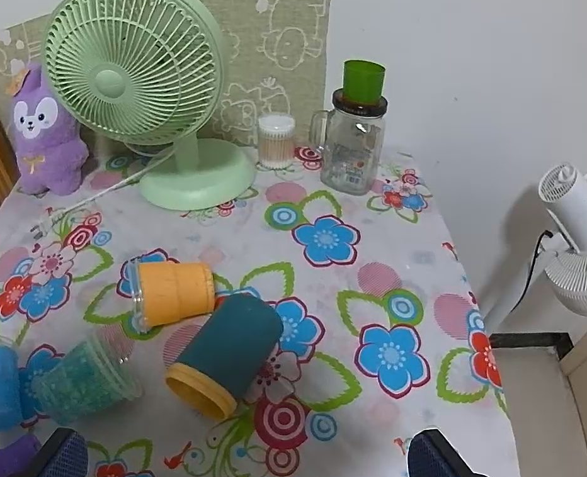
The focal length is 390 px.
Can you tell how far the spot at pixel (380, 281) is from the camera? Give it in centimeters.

44.6

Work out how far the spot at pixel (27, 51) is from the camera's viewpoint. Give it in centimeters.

47.4

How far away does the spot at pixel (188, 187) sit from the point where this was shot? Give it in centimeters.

53.0

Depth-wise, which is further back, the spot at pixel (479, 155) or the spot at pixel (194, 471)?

spot at pixel (479, 155)

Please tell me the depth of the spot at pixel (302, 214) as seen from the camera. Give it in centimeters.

52.5

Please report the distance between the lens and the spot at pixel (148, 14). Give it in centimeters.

30.4

